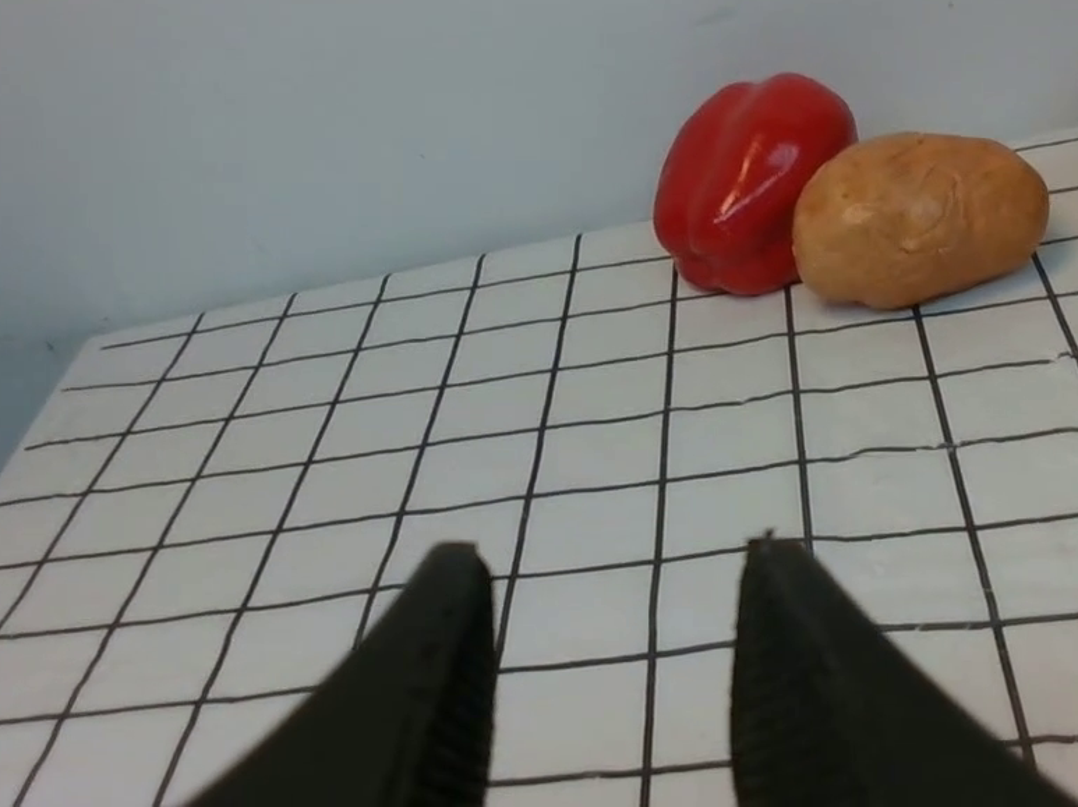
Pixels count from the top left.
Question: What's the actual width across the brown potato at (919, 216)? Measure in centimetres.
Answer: 6.1 centimetres

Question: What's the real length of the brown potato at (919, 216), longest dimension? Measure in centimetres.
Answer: 9.1 centimetres

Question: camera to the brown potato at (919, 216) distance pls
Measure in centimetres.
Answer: 44.2 centimetres

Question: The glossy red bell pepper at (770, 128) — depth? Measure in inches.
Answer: 19.1 inches

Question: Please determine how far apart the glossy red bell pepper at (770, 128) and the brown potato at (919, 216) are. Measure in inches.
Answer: 2.9 inches

